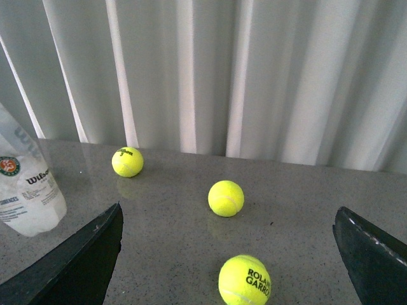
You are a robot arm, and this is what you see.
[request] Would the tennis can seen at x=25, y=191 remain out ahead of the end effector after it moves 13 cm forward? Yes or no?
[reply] Yes
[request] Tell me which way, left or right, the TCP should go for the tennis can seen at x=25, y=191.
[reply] Left
